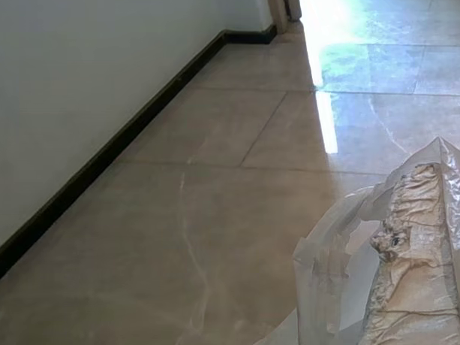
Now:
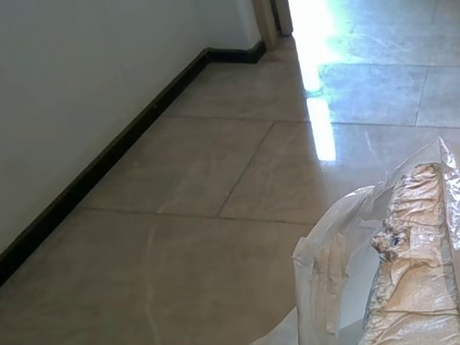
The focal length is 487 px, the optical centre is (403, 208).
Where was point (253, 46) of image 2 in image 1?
[266, 29]
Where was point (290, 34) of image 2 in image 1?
[299, 19]
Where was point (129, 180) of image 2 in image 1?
[160, 139]
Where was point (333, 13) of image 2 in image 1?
[338, 2]
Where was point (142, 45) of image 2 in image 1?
[169, 23]
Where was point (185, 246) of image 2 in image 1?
[213, 188]
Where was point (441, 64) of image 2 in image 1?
[437, 44]
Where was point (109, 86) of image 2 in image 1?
[142, 57]
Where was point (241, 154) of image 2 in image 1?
[258, 117]
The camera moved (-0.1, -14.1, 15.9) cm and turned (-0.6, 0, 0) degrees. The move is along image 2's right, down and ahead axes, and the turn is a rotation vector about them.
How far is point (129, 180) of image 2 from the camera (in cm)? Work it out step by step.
Match in image 1: (160, 139)
Lens distortion: small
Without the rotation = (160, 139) rotated by (0.6, 0, 0) degrees = (160, 134)
Disparity in y = 134 - 180 = -46 px
Pixels from centre = 134 - 208 = -74 px
Depth = (focal length * move down - pixels from centre * move ahead) / disparity = (487 * (-14.1) - (-74) * 15.9) / (-46) = (-6866.7 - (-1176.6)) / (-46) = -5690.1 / (-46) = 123.7 cm
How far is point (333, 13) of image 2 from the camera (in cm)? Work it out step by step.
Match in image 1: (338, 2)
Lens distortion: small
Without the rotation = (338, 2) rotated by (0.6, 0, 0) degrees = (338, -4)
Disparity in y = -4 - 13 = -17 px
Pixels from centre = -4 - 208 = -212 px
Depth = (focal length * move down - pixels from centre * move ahead) / disparity = (487 * (-14.1) - (-212) * 15.9) / (-17) = (-6866.7 - (-3370.8)) / (-17) = -3495.9 / (-17) = 205.6 cm
